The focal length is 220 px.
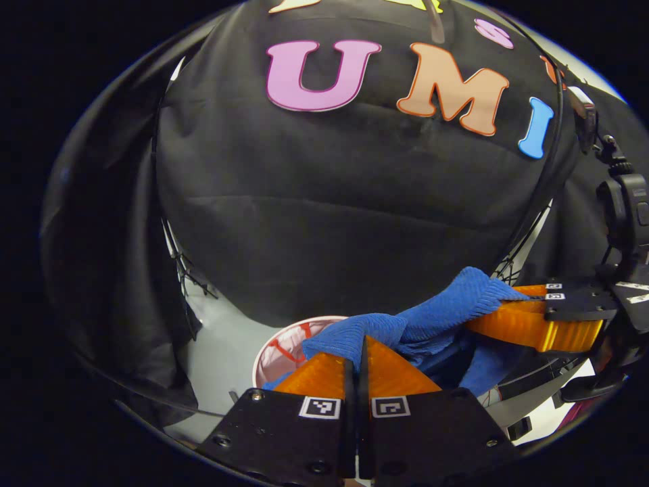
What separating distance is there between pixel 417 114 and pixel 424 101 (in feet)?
0.164

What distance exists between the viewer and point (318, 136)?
487mm

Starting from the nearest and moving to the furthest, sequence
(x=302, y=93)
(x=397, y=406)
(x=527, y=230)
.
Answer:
1. (x=397, y=406)
2. (x=302, y=93)
3. (x=527, y=230)

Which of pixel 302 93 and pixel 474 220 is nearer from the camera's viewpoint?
pixel 302 93

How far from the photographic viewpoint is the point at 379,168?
520 millimetres

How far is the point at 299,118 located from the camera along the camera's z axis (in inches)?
18.05

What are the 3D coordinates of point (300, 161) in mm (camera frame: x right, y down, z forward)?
(-69, -242, 526)

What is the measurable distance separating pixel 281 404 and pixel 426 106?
63.4cm

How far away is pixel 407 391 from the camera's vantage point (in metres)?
0.076

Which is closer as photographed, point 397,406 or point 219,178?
point 397,406

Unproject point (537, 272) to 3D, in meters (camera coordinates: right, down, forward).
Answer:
(0.836, 0.129, 0.536)

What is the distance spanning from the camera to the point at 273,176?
0.549 m

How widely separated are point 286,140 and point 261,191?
6.78 inches

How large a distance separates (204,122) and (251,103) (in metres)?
0.154

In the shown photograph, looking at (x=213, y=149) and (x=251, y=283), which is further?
(x=251, y=283)

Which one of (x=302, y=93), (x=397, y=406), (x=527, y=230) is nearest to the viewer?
(x=397, y=406)

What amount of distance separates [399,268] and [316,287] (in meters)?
0.295

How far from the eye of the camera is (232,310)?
2.124ft

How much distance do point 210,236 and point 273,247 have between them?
207 mm

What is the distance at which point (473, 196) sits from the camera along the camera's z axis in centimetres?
54.1

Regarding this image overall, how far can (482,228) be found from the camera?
594 mm

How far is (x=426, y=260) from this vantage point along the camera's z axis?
672 millimetres

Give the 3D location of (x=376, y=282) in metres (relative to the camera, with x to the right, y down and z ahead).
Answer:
(0.178, 0.155, 0.726)
